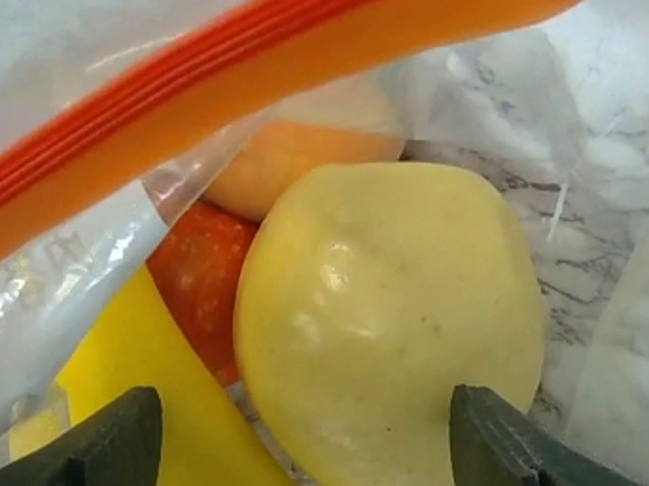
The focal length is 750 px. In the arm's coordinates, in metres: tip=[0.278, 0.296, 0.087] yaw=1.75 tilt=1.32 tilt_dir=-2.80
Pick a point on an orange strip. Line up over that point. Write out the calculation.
Orange strip: pixel (273, 57)
Where the gripper would land: (315, 403)
Offset right in the picture ≈ 0.034 m (measured parallel to the ground, though from here the point appears left of the landing spot)
Offset up in the picture ≈ 0.026 m
Picture right, in the arm's axes = (cos(yaw), sin(yaw)) = (cos(1.75), sin(1.75)) = (-0.178, 0.984)
Picture up, in the arm's axes = (-sin(yaw), cos(yaw)) = (-0.984, -0.178)
Move = offset right × picture right + offset up × picture up = 0.034 × (-0.178, 0.984) + 0.026 × (-0.984, -0.178) = (-0.032, 0.029) m
New position = tip + move = (0.278, 0.296) + (-0.032, 0.029) = (0.246, 0.325) m
Distance to move = √((-0.032)² + 0.029²) = 0.043 m
Lined up before moving (within 0.02 m)? 0.043 ≥ 0.02, so no
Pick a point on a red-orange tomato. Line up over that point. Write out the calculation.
Red-orange tomato: pixel (197, 258)
Where the gripper would land: (315, 403)
Offset right in the picture ≈ -0.041 m
Offset up in the picture ≈ 0.046 m
Picture right, in the arm's axes = (cos(yaw), sin(yaw)) = (cos(1.75), sin(1.75)) = (-0.178, 0.984)
Picture up, in the arm's axes = (-sin(yaw), cos(yaw)) = (-0.984, -0.178)
Move = offset right × picture right + offset up × picture up = -0.041 × (-0.178, 0.984) + 0.046 × (-0.984, -0.178) = (-0.038, -0.049) m
New position = tip + move = (0.278, 0.296) + (-0.038, -0.049) = (0.240, 0.247) m
Distance to move = √((-0.038)² + (-0.049)²) = 0.062 m
Lined up before moving (within 0.02 m)? 0.062 ≥ 0.02, so no
